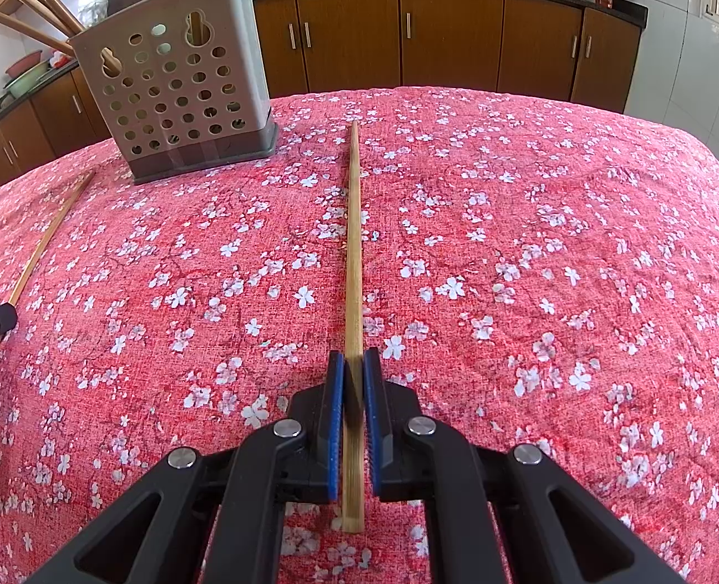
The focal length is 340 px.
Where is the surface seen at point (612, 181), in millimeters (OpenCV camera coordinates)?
(200, -84, 204)

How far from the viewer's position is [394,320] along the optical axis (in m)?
0.143

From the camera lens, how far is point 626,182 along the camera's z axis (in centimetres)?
20.6

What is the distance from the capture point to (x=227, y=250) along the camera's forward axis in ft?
0.574

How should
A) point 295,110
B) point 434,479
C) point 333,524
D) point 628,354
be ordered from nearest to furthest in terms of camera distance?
point 434,479
point 333,524
point 628,354
point 295,110

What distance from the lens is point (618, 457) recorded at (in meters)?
0.094

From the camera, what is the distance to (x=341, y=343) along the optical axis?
0.138 metres

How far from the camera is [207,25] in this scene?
0.484 ft

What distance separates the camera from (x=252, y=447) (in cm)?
7.1

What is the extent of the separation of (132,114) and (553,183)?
309 mm

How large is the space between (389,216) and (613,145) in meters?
0.261

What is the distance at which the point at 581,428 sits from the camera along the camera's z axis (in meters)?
0.104

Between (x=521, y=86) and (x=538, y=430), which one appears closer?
(x=538, y=430)

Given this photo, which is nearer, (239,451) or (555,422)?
(239,451)

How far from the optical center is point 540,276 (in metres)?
0.151

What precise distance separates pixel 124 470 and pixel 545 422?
0.552 feet

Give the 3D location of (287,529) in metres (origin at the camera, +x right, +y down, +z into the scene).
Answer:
(-0.024, 0.081, 0.094)

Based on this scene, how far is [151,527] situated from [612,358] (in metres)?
0.170

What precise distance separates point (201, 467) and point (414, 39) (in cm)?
142.2

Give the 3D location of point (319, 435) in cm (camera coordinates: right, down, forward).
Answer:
(-1.0, 3.5, 7.8)

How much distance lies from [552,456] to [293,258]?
0.146 meters

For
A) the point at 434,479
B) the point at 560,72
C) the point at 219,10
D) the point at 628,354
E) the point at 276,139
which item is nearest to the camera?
the point at 434,479

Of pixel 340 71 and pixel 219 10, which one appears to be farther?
pixel 340 71
